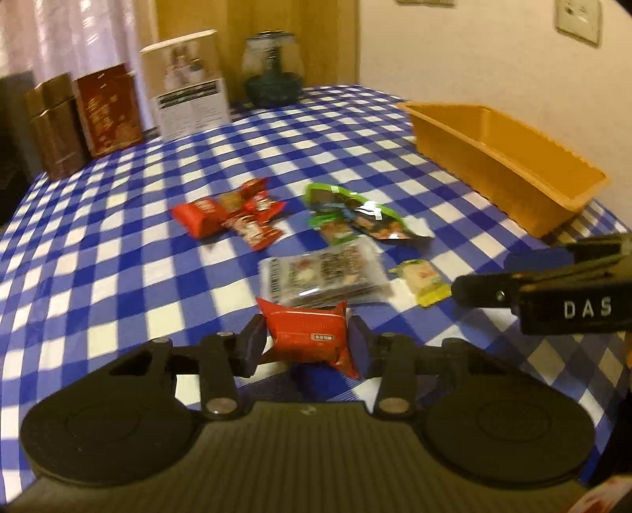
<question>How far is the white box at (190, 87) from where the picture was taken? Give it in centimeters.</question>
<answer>42.2 cm</answer>
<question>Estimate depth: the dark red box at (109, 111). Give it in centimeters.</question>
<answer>39.6 cm</answer>
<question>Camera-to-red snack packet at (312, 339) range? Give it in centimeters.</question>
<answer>13.8 cm</answer>
